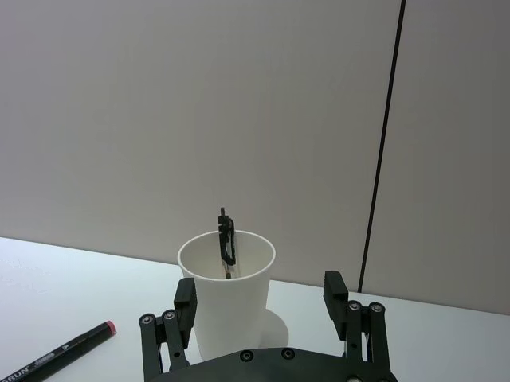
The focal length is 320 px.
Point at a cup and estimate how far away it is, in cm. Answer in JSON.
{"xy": [231, 306], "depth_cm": 25.7}
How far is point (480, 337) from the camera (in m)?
0.335
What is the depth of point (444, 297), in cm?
38.6
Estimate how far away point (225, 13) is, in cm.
32.7
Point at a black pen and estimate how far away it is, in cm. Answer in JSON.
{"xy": [53, 361], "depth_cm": 29.0}
